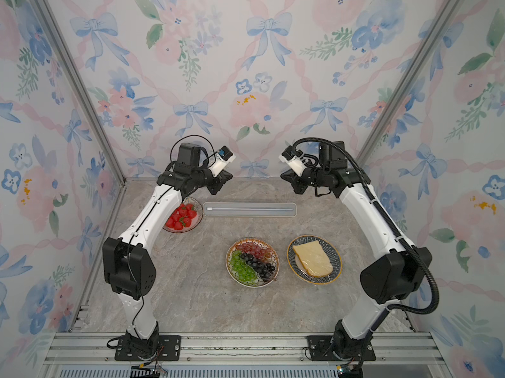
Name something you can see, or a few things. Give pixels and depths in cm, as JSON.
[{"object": "blue yellow-rimmed plate", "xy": [313, 258], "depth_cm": 91.7}, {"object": "plate of grapes", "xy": [250, 263], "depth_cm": 89.6}, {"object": "aluminium front rail", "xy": [250, 359], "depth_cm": 74.8}, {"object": "bread slices", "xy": [317, 262], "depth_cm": 90.3}]
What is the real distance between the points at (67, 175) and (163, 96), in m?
0.466
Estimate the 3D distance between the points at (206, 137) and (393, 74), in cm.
74.2
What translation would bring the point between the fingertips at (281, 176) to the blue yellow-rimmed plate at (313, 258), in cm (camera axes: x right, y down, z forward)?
14.1, 30.6, 8.4
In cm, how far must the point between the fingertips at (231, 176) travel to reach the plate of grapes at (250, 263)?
33.4
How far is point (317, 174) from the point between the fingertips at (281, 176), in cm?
16.0
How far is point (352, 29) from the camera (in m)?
0.772
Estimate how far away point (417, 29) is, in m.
0.769
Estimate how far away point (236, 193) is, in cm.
118.0
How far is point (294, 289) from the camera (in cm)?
88.3
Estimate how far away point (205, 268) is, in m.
0.928
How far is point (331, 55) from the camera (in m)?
0.830
